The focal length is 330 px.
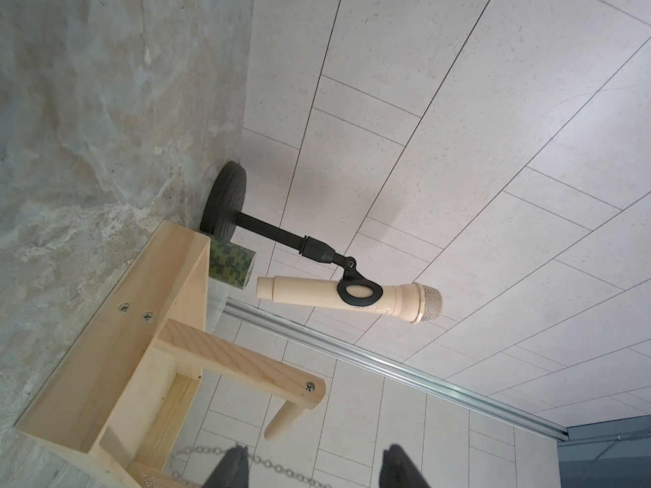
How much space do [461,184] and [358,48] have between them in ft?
0.651

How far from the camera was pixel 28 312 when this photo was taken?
13.8 centimetres

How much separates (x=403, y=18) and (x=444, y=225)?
254 millimetres

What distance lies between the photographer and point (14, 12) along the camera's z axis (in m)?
0.099

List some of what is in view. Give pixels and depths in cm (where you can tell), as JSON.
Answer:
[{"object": "cream microphone", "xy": [309, 292], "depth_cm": 38.6}, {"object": "jewelry display stand", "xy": [142, 348], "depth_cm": 19.0}, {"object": "green patterned block", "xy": [231, 263], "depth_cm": 31.5}, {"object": "necklace", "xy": [316, 486]}]

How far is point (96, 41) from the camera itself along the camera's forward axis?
0.132 meters

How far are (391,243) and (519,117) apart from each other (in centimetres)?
23.1

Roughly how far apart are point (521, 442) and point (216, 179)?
100.4 centimetres

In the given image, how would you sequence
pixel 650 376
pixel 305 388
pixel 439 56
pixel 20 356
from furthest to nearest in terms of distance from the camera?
pixel 650 376 → pixel 439 56 → pixel 305 388 → pixel 20 356

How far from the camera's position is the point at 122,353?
0.185 metres

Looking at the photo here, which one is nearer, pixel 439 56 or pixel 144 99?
pixel 144 99

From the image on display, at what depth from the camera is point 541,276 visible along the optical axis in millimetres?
515

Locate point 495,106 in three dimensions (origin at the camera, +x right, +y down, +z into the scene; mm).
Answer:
(179, -134, 368)

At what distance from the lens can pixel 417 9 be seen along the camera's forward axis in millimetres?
327

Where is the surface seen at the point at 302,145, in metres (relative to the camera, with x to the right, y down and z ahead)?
(-0.032, -0.119, 0.444)

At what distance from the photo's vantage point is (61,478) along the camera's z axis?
8.45 inches

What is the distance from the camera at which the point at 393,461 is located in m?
0.080

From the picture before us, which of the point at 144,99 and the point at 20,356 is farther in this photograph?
the point at 144,99
